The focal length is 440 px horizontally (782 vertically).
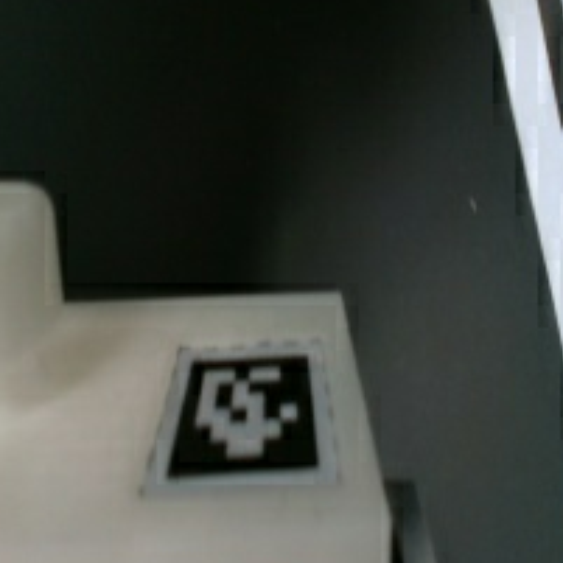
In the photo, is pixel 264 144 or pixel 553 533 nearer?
pixel 264 144

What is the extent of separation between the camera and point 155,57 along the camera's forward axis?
0.342ft

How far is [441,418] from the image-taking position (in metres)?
0.13

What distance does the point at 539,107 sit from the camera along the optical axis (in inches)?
4.43

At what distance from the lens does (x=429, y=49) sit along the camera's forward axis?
0.11m

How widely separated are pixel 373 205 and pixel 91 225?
0.232 feet

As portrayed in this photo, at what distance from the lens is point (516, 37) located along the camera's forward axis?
0.357 feet

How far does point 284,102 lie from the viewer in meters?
0.11

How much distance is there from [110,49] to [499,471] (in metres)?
0.12

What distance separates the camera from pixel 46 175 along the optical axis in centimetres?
10.7

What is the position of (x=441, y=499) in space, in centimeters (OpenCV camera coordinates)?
(4.8, 3.7, 13.1)

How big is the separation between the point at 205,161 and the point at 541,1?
86 millimetres

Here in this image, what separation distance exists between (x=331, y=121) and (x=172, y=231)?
0.04 metres

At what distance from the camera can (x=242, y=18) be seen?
0.340 ft

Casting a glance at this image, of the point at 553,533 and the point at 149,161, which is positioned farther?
the point at 553,533

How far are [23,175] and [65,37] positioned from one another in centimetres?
2.1

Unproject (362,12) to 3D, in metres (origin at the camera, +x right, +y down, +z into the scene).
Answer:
(0.019, -0.036, 0.105)

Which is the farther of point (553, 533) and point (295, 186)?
point (553, 533)

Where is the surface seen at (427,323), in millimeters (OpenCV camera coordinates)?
(40, 7, 121)

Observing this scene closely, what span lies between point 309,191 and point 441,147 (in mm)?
34

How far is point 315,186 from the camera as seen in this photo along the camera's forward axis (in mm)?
112
